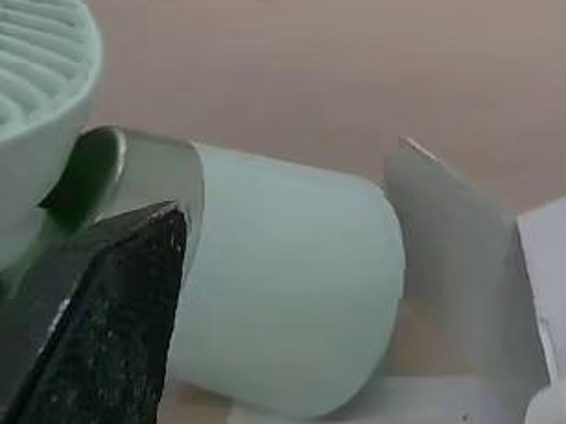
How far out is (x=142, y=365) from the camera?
0.086 metres

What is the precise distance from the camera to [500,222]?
0.205 m

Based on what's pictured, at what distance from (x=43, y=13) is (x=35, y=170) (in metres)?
0.044

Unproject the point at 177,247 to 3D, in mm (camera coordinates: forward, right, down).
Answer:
(100, -14, 5)

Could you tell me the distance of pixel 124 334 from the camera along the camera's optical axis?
0.264 feet

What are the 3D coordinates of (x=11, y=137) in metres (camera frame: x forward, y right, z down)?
(0.130, -0.047, -0.013)

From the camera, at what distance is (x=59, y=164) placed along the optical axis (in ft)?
0.521

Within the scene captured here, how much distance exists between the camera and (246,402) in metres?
0.248

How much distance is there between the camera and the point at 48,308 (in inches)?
2.79

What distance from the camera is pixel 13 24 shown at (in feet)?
0.521

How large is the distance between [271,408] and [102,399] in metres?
0.172

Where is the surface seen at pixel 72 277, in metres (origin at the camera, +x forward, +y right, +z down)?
(0.075, -0.021, 0.006)

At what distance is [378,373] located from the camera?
0.254 meters

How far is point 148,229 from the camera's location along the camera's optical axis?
9.0 centimetres
